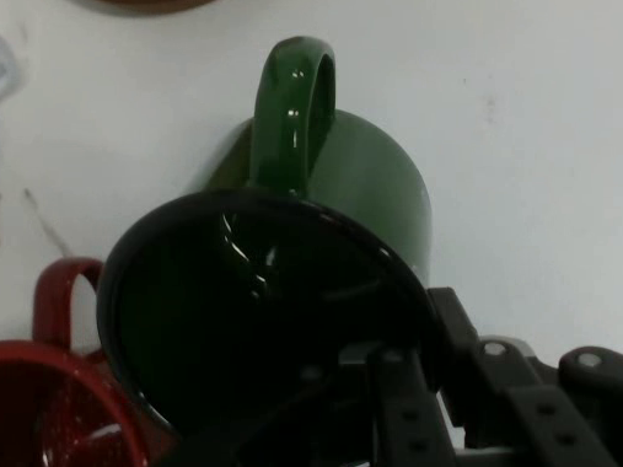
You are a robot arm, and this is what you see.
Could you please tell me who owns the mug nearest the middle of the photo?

The photo can't show that.

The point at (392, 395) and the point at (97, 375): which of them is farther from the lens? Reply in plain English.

Probably the point at (97, 375).

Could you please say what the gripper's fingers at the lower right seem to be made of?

Black plastic or metal, it seems.

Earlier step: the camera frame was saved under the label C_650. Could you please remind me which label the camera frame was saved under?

C_650

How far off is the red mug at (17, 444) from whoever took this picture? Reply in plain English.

I'd estimate 0.297 meters.

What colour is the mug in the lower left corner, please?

The mug in the lower left corner is red.

